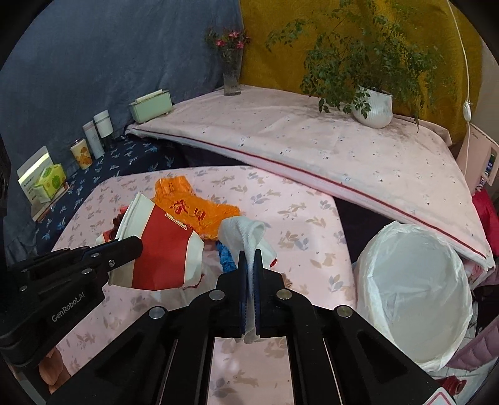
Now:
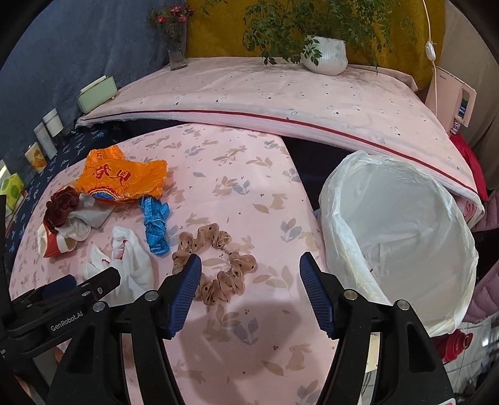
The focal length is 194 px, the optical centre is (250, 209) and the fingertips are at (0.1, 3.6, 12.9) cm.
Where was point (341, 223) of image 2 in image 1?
[372, 283]
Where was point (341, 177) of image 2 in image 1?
[378, 246]
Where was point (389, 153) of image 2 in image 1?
[417, 223]
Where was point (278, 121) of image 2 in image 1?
[333, 184]
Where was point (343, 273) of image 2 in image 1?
[366, 319]
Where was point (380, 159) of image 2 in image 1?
[409, 228]
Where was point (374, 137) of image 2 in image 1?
[408, 208]
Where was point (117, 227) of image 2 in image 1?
[191, 261]
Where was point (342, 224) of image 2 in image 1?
[372, 284]
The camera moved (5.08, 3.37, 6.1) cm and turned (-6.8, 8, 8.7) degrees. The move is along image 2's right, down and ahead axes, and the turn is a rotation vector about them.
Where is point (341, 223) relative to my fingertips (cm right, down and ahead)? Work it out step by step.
Match in image 1: (372, 283)
Lens distortion: too large to triangulate
Depth by eye ≈ 15.8 cm
Right of the camera ≈ 8.0 cm
Down from the camera ≈ 1.2 cm
From the fingertips = (right, down, depth) - fingertips = (8.0, 1.2, 15.8) - (0.1, 3.6, 12.9) = (7.9, -2.4, 2.9) cm
Between the fingers? no
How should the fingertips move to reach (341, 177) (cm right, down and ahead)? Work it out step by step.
Match in image 1: (378, 246)
Lens distortion: too large to triangulate
Depth by eye ≈ 18.7 cm
Right of the camera ≈ 9.6 cm
Down from the camera ≈ -3.4 cm
From the fingertips = (right, down, depth) - fingertips = (9.6, -3.4, 18.7) - (0.1, 3.6, 12.9) = (9.5, -7.0, 5.8) cm
Between the fingers? no
